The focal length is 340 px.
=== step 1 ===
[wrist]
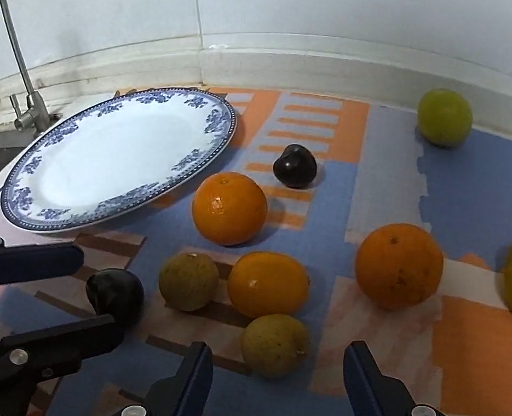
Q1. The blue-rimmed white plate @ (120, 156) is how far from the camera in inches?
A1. 10.6 inches.

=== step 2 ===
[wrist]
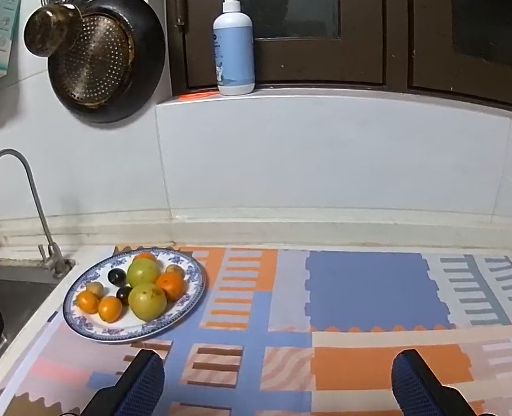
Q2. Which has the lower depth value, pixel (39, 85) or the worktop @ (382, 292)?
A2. The worktop @ (382, 292).

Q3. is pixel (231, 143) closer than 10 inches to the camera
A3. Nope.

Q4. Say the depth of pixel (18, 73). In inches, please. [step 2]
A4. 19.9 inches.

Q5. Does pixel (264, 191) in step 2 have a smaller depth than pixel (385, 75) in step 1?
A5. Nope.

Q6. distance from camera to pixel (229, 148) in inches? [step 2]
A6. 21.0 inches.

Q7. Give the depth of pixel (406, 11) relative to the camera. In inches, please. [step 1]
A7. 10.5 inches.

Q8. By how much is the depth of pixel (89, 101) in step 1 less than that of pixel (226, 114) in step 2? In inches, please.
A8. 3.9 inches.

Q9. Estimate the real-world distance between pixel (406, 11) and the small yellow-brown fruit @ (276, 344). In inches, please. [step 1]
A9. 12.6 inches.

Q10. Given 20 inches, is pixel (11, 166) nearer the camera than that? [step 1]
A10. Yep.

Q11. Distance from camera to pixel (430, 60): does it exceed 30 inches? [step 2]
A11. Nope.

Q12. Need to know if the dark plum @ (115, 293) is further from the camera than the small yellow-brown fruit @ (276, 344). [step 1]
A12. Yep.

